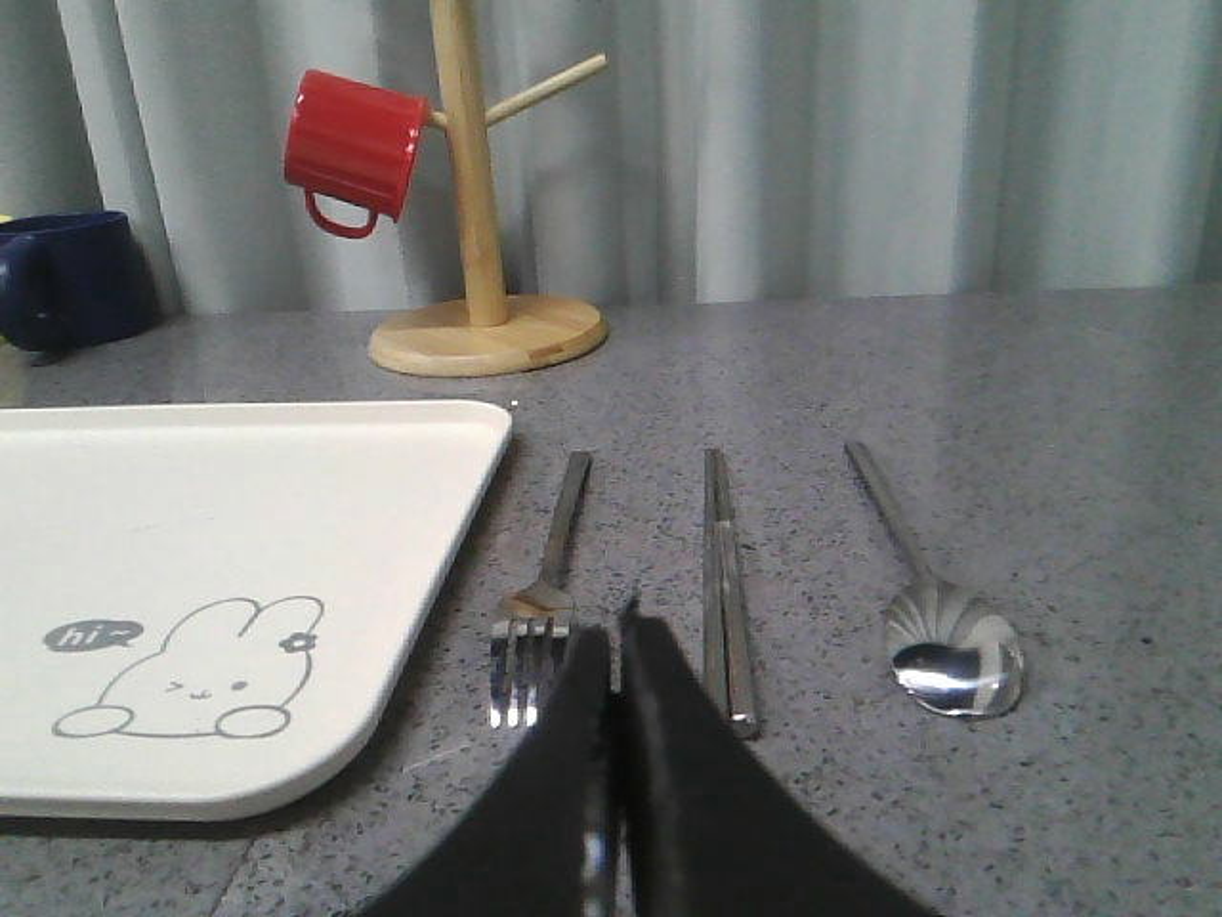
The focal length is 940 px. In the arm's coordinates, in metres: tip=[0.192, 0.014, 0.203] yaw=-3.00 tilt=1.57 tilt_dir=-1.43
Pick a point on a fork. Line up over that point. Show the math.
Fork: at (527, 644)
Going straight down, the gripper lands: below the image
Offset right in the image ≈ -0.032 m
Offset up in the image ≈ 0.131 m
Image right, in the arm's axes = (cos(yaw), sin(yaw)) = (cos(-3.00), sin(-3.00)) = (-0.990, -0.141)
Image up, in the arm's axes = (-sin(yaw), cos(yaw)) = (0.141, -0.990)
Move = offset right × image right + offset up × image up = -0.032 × (-0.990, -0.141) + 0.131 × (0.141, -0.990) = (0.050, -0.125) m
Goal = tip + move = (0.192, 0.014) + (0.050, -0.125) = (0.242, -0.111) m
Length of the move = √(0.050² + (-0.125)²) = 0.135 m
Lined up to begin with (within 0.02 m)? 0.135 ≥ 0.02, so no
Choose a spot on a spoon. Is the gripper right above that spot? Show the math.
Spoon: at (957, 658)
Going straight down, the gripper lands: below the image
Offset right in the image ≈ 0.088 m
Offset up in the image ≈ 0.130 m
Image right, in the arm's axes = (cos(yaw), sin(yaw)) = (cos(-3.00), sin(-3.00)) = (-0.990, -0.141)
Image up, in the arm's axes = (-sin(yaw), cos(yaw)) = (0.141, -0.990)
Move = offset right × image right + offset up × image up = 0.088 × (-0.990, -0.141) + 0.130 × (0.141, -0.990) = (-0.069, -0.141) m
Goal = tip + move = (0.192, 0.014) + (-0.069, -0.141) = (0.123, -0.127) m
Length of the move = √((-0.069)² + (-0.141)²) = 0.157 m
Lined up (within 0.02 m)? 0.157 ≥ 0.02, so no
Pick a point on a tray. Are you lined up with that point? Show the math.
Tray: at (222, 572)
Going straight down, the gripper lands: below the image
Offset right in the image ≈ -0.151 m
Offset up in the image ≈ 0.206 m
Image right, in the arm's axes = (cos(yaw), sin(yaw)) = (cos(-3.00), sin(-3.00)) = (-0.990, -0.141)
Image up, in the arm's axes = (-sin(yaw), cos(yaw)) = (0.141, -0.990)
Move = offset right × image right + offset up × image up = -0.151 × (-0.990, -0.141) + 0.206 × (0.141, -0.990) = (0.179, -0.183) m
Goal = tip + move = (0.192, 0.014) + (0.179, -0.183) = (0.371, -0.169) m
Length of the move = √(0.179² + (-0.183)²) = 0.256 m
Lined up (within 0.02 m)? 0.256 ≥ 0.02, so no
